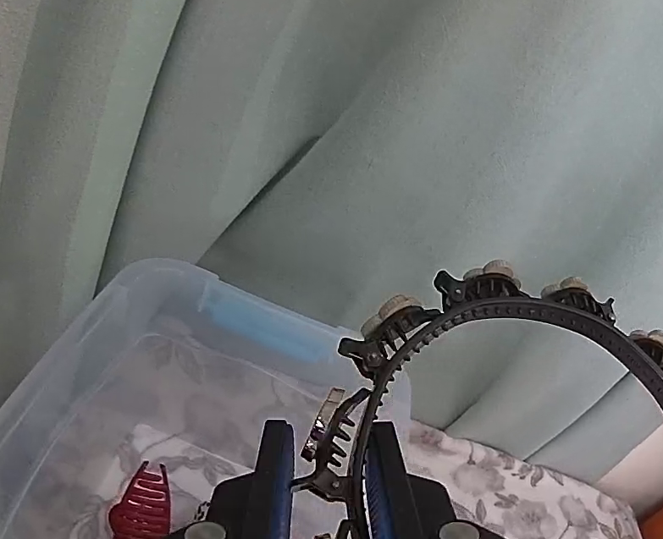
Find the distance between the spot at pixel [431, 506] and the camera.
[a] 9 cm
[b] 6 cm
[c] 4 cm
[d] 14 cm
a
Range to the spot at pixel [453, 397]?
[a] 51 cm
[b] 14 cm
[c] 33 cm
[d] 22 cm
a
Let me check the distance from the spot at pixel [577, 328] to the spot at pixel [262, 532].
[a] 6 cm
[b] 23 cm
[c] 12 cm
c
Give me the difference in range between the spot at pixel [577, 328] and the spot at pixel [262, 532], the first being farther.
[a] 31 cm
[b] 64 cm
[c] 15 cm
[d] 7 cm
d
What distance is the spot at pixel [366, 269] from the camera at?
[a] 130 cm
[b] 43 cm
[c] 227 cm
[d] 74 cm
b
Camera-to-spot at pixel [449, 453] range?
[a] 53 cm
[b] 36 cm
a
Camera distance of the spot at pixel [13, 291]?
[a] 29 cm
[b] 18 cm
a
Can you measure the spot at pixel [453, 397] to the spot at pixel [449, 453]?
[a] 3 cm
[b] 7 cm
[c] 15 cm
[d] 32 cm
b
